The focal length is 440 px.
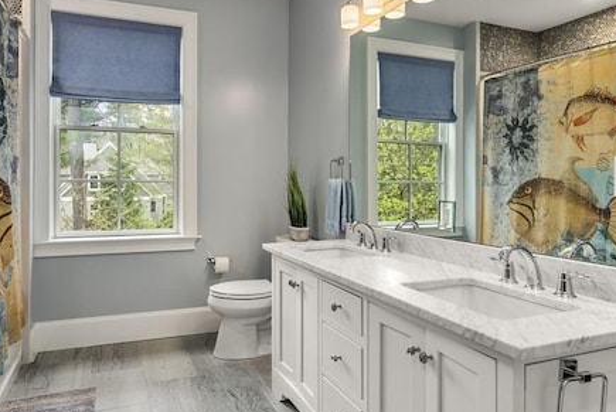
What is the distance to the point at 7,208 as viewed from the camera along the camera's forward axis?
79.8 inches

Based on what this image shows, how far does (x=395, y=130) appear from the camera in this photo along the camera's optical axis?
2288 mm

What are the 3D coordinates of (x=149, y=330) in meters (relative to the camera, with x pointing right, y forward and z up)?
(-1.13, 3.04, -0.88)

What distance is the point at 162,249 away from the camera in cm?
304

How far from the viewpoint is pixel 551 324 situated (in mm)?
1172

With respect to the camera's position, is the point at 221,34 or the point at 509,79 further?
the point at 221,34

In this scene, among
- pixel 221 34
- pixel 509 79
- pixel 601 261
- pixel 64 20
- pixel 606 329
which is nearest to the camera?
pixel 606 329

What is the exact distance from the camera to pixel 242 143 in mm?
3250

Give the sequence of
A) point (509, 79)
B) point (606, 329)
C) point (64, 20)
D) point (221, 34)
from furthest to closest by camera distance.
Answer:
point (221, 34)
point (64, 20)
point (509, 79)
point (606, 329)

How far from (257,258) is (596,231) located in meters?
2.33

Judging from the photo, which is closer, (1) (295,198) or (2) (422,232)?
(2) (422,232)

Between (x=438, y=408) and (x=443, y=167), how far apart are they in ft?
3.46

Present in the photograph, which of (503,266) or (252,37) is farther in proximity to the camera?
(252,37)

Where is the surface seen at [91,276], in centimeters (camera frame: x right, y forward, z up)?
(-148, 286, -48)

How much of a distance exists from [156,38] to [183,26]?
22 cm

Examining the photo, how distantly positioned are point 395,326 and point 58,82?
2.55m

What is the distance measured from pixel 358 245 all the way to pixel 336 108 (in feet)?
2.85

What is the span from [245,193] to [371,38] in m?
1.47

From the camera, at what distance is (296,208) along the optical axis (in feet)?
9.78

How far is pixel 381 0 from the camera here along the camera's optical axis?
7.48 feet

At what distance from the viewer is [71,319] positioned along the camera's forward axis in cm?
284

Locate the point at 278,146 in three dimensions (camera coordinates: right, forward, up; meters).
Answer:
(-0.24, 3.37, 0.47)

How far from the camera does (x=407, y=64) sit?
7.19ft
